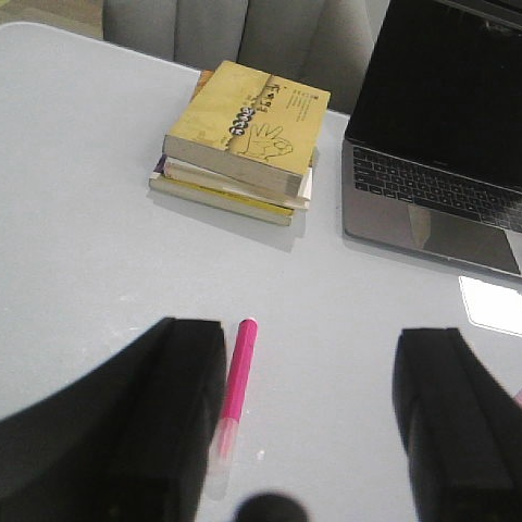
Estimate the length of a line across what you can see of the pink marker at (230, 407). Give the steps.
Physical size ≈ 13.7 cm
Opposite edges: (212, 496), (248, 319)
Apparent size = sqrt((248 - 212)^2 + (496 - 319)^2) = 181 px
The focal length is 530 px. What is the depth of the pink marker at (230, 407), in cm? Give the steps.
Depth = focal length * physical size / apparent size = 530 * 13.7 / 181 = 40.1 cm
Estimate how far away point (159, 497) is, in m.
0.075
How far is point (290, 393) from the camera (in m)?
0.429
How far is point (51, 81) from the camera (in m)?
0.649
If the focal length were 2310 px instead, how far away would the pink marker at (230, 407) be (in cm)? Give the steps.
Depth = focal length * physical size / apparent size = 2310 * 13.7 / 181 = 174.8 cm
